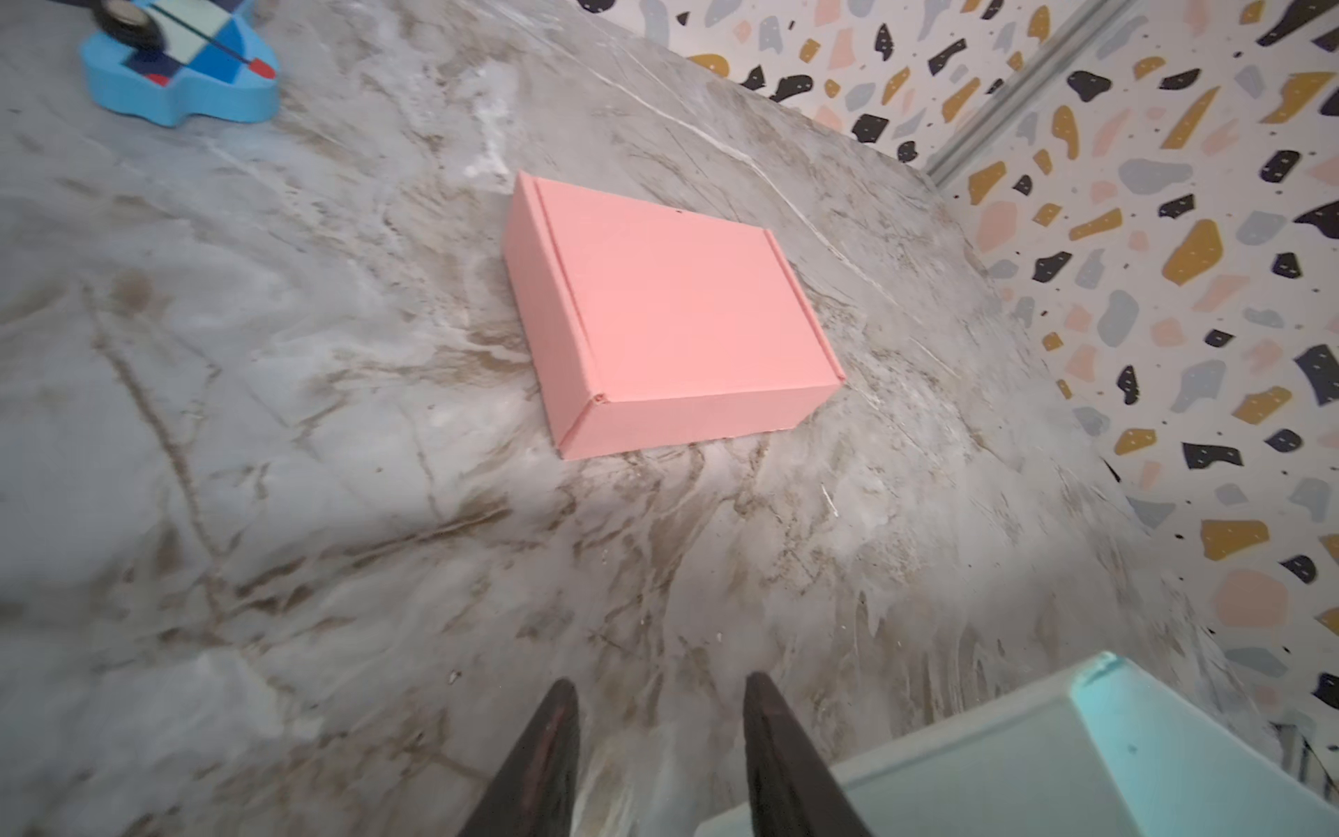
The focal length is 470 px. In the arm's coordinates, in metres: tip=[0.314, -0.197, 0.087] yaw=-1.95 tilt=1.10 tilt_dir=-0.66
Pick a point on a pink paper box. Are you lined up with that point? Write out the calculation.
Pink paper box: at (681, 350)
Spot straight below the gripper: (540, 730)
Error right in the picture ≈ 0.029 m
Error up in the picture ≈ 0.127 m
Picture right, in the arm's axes = (cos(yaw), sin(yaw)) = (cos(-1.95), sin(-1.95)) = (-0.370, -0.929)
Picture up, in the arm's axes = (-sin(yaw), cos(yaw)) = (0.929, -0.370)
Move = error right × picture right + error up × picture up = 0.029 × (-0.370, -0.929) + 0.127 × (0.929, -0.370) = (0.107, -0.074) m
Goal = tip + move = (0.314, -0.197) + (0.107, -0.074) = (0.421, -0.271) m
Distance to move = √(0.107² + (-0.074)²) = 0.130 m
Lined up (within 0.02 m)? 0.130 ≥ 0.02, so no
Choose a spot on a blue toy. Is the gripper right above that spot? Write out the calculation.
Blue toy: at (211, 74)
Spot straight below the gripper: (540, 730)
Error right in the picture ≈ -0.154 m
Error up in the picture ≈ 0.192 m
Picture right, in the arm's axes = (cos(yaw), sin(yaw)) = (cos(-1.95), sin(-1.95)) = (-0.370, -0.929)
Picture up, in the arm's axes = (-sin(yaw), cos(yaw)) = (0.929, -0.370)
Move = error right × picture right + error up × picture up = -0.154 × (-0.370, -0.929) + 0.192 × (0.929, -0.370) = (0.235, 0.072) m
Goal = tip + move = (0.314, -0.197) + (0.235, 0.072) = (0.549, -0.125) m
Distance to move = √(0.235² + 0.072²) = 0.246 m
Lined up (within 0.02 m)? 0.246 ≥ 0.02, so no
